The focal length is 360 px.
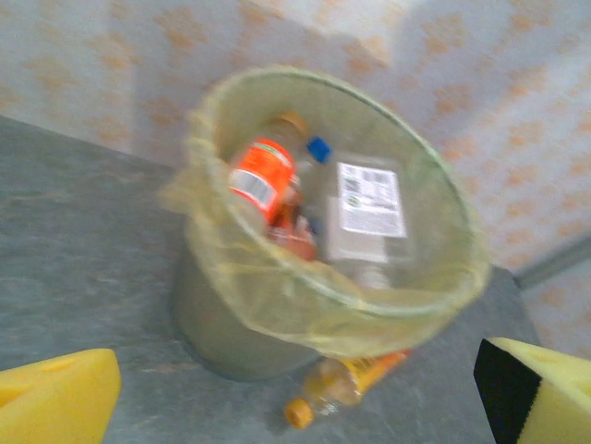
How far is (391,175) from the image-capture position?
38.1 cm

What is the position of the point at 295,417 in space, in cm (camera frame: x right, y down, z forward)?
(0.6, 21.9, 40.7)

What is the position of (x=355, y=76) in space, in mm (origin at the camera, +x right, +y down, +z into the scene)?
(83, -191, 472)

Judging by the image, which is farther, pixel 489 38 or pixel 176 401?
pixel 489 38

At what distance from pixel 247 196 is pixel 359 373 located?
0.29m

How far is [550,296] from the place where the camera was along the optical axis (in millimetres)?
799

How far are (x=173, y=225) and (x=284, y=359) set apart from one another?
26.7 cm

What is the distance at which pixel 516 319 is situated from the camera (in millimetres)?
746

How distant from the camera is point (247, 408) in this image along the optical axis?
42.8 centimetres

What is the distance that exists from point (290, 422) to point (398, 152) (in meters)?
0.33

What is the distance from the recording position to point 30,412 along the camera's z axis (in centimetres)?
6.6

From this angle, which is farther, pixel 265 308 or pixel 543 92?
pixel 543 92

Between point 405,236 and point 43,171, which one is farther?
point 43,171

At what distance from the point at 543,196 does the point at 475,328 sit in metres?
0.27

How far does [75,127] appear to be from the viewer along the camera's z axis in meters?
0.53

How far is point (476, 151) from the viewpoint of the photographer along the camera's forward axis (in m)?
0.57

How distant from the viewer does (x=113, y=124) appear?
1.724ft
